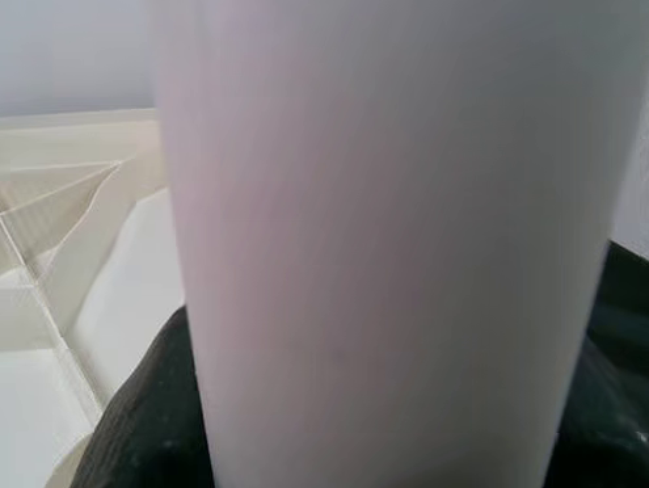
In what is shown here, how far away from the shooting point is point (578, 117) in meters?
0.050

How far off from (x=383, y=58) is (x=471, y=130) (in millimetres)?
11

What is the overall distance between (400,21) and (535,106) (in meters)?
0.015

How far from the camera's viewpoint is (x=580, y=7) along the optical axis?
0.151ft

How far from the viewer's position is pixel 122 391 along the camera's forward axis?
6.4cm

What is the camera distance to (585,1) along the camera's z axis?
0.046 m

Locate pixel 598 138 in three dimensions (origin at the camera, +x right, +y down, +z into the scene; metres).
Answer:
(0.026, -0.010, 0.051)

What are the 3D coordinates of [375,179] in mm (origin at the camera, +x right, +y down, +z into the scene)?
(5, -6, 51)

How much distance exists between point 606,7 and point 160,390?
0.188 ft

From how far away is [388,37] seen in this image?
4.6cm

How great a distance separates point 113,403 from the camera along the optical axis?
0.203ft

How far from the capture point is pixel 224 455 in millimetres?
58

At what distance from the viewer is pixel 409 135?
4.9 centimetres

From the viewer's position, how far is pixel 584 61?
48 mm

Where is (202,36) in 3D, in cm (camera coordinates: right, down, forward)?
(-1.1, -1.9, 4.9)

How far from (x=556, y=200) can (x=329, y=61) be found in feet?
0.087

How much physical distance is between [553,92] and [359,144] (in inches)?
0.71
